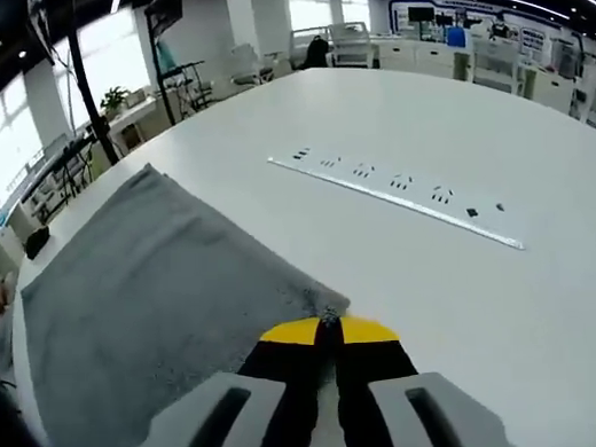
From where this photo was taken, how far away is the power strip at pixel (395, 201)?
19.8 centimeters
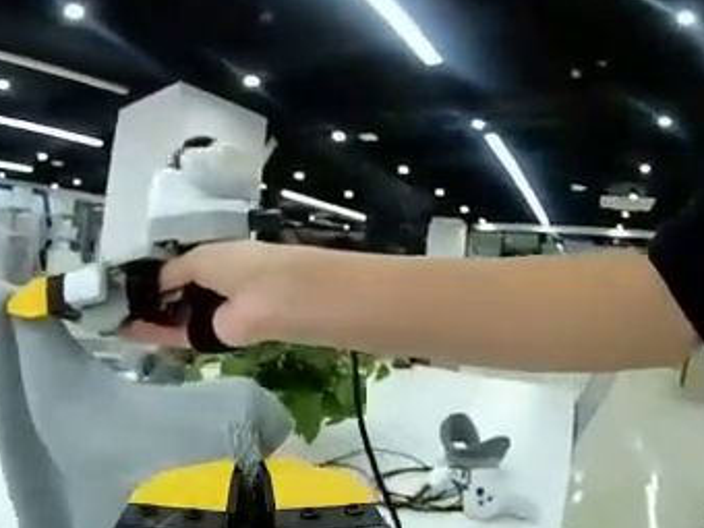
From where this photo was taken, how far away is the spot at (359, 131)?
461.3 centimeters
